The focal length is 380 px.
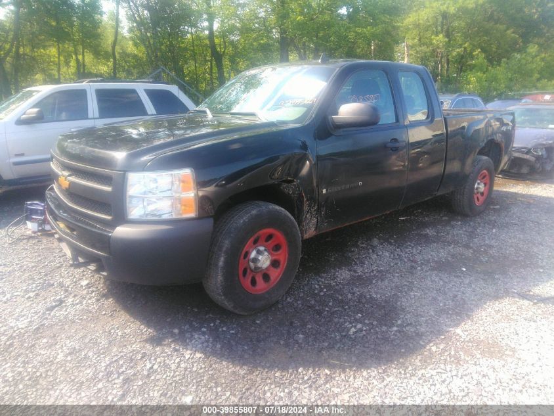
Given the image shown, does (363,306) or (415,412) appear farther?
(363,306)

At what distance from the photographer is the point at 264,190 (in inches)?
117

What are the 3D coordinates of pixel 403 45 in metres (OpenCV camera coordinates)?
(9.60, -12.32, 28.99)

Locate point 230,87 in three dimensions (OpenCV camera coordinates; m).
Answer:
(-0.51, -1.31, 4.18)

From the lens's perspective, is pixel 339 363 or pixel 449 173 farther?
pixel 449 173

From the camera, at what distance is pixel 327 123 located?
3.20 metres

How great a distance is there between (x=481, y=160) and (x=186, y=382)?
462 centimetres

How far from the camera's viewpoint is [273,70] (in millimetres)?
3924

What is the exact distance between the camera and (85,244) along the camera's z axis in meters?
2.65

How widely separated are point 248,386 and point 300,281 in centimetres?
133

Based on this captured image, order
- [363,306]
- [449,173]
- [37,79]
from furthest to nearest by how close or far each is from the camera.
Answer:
[37,79] → [449,173] → [363,306]

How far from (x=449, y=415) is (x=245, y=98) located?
9.90 ft

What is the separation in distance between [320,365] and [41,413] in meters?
1.56

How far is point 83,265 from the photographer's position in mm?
2708

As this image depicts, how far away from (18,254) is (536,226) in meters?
6.14

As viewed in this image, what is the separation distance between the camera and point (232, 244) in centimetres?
259

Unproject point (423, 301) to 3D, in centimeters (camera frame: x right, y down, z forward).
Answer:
(120, 76, 313)

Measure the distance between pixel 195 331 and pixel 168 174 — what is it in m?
1.13

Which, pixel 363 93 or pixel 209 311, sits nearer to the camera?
pixel 209 311

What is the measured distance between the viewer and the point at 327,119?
320cm

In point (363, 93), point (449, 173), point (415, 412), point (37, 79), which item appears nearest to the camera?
point (415, 412)

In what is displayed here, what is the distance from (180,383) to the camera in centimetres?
223

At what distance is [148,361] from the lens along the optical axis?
240 cm
